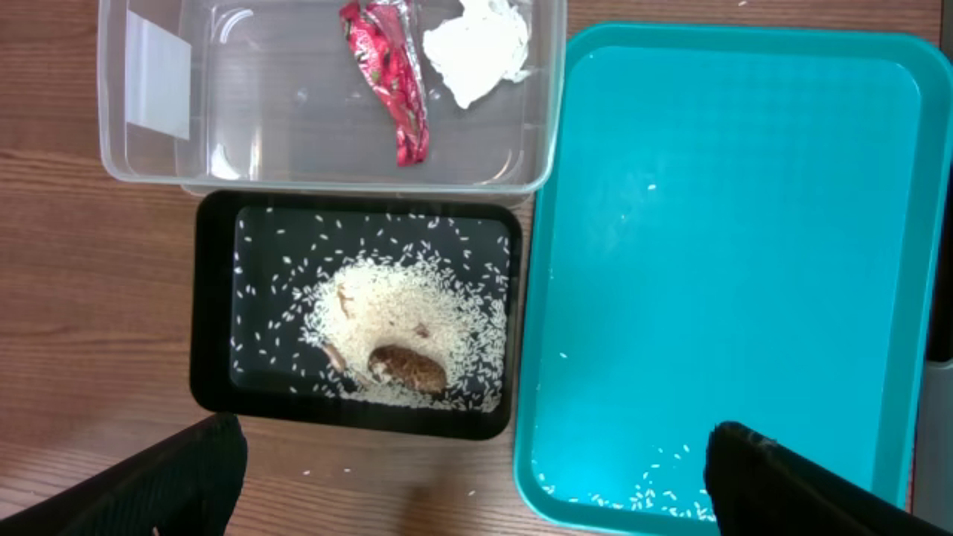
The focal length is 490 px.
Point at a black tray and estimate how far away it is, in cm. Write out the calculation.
Position in the image: (243, 386)
Edge pixels: (194, 304), (517, 324)
Size in the image = sqrt((517 - 194)^2 + (324 - 304)^2) = 324 px
Physical size: about 26.9 cm
Distance = focal length * physical size / size in the image = 490 * 26.9 / 324 = 40.7 cm
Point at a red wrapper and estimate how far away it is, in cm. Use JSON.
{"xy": [378, 24], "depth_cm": 38.0}
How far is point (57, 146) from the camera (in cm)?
44.8
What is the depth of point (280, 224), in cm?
42.7
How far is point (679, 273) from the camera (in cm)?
39.6
